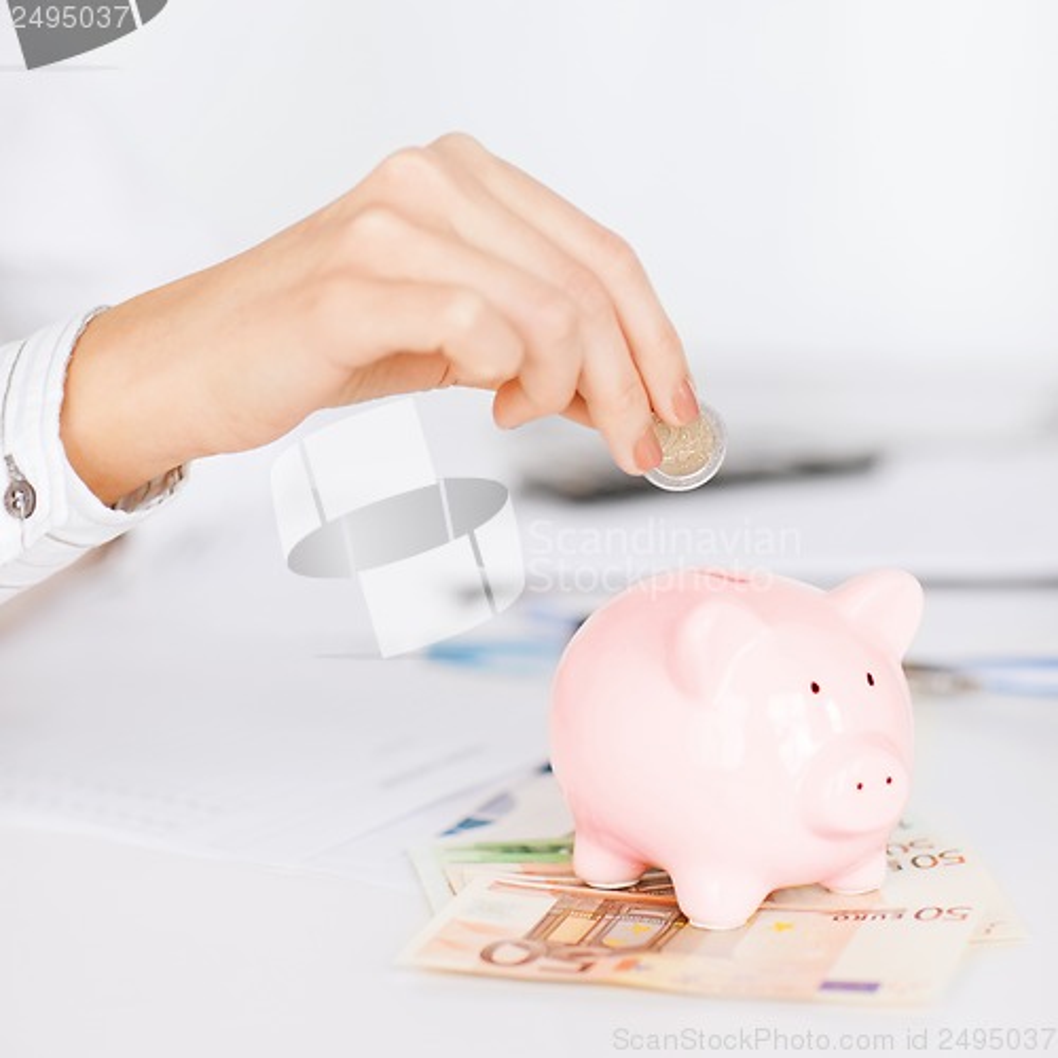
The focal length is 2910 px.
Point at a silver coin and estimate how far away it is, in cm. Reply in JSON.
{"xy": [688, 451], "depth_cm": 77.9}
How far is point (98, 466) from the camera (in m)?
0.747
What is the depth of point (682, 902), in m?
0.745
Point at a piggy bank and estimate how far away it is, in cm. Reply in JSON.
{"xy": [737, 735], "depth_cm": 73.2}
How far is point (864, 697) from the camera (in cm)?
74.0
